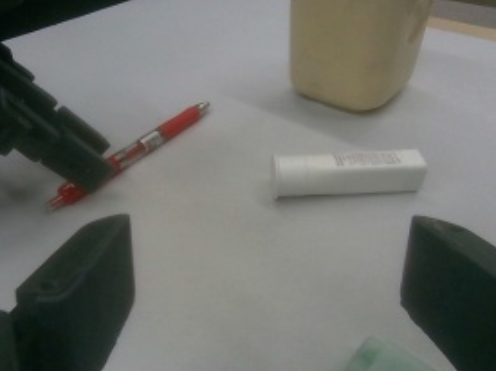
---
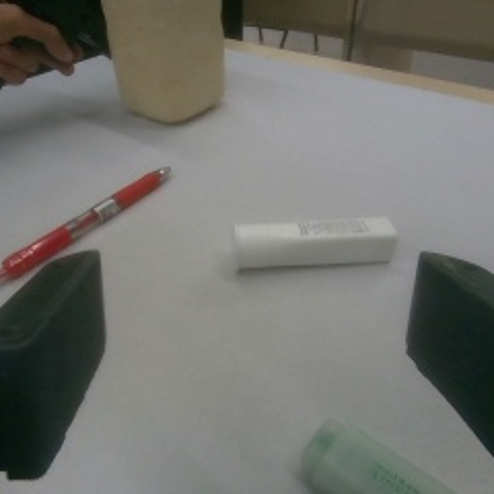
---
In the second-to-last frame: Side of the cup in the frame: right.
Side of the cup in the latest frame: left.
